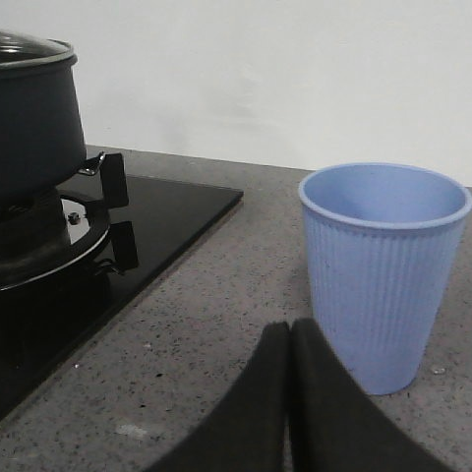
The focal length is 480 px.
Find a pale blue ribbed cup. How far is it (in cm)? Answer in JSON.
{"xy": [384, 223], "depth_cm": 20.1}
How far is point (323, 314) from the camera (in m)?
0.246
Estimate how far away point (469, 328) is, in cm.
30.9
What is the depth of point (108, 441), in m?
0.231
